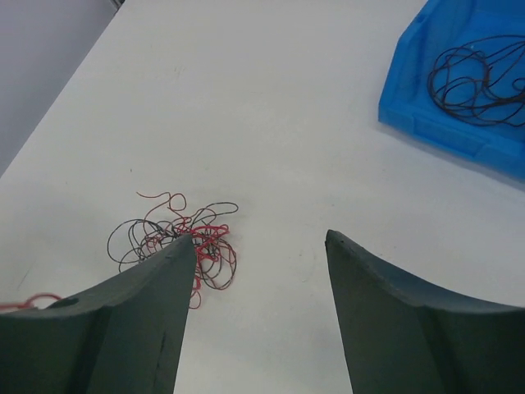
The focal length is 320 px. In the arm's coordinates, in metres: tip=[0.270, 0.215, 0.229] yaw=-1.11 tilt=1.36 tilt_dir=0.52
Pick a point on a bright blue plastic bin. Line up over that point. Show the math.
Bright blue plastic bin: pixel (447, 24)
Spot straight below the gripper: (324, 307)
Gap right in the image ≈ 0.174 m
Gap up in the image ≈ 0.287 m
Image right, in the arm's axes = (cos(yaw), sin(yaw)) = (cos(-1.11), sin(-1.11)) = (0.445, -0.896)
Image up, in the arm's axes = (-sin(yaw), cos(yaw)) = (0.896, 0.445)
Move = gap right · image right + gap up · image up = 0.174 · (0.445, -0.896) + 0.287 · (0.896, 0.445) = (0.335, -0.028) m
Goal = tip + move = (0.270, 0.215) + (0.335, -0.028) = (0.605, 0.187) m
Length of the move = √(0.335² + (-0.028)²) = 0.336 m
Lined up already (within 0.02 m)? 0.336 ≥ 0.02, so no
